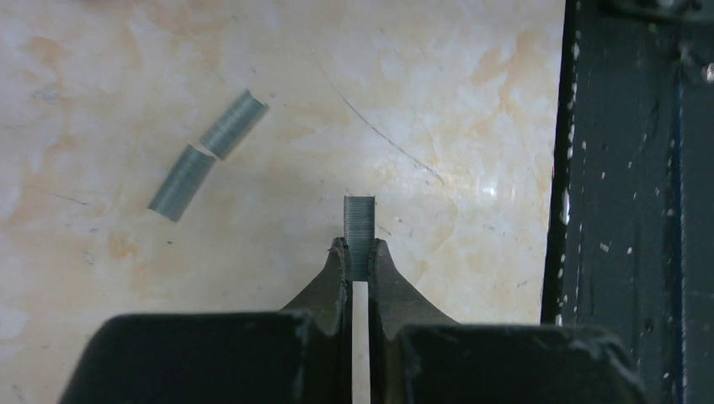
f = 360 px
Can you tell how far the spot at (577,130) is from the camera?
Maybe 7.9 in.
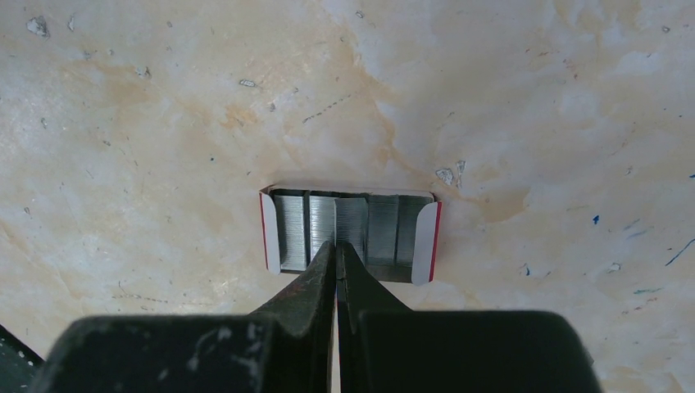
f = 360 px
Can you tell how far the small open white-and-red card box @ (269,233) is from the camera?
Maybe 5.9 in.
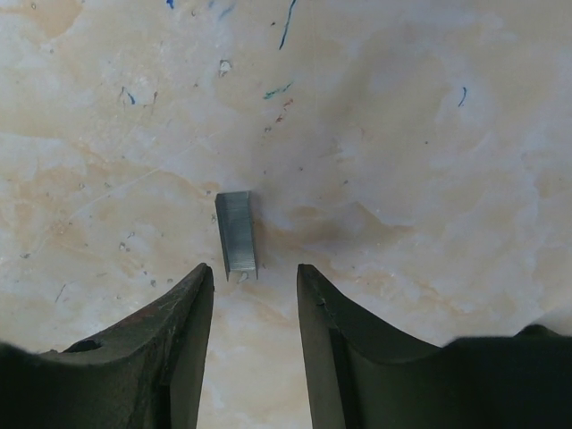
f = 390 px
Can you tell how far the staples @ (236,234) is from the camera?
Maybe 6.1 in.
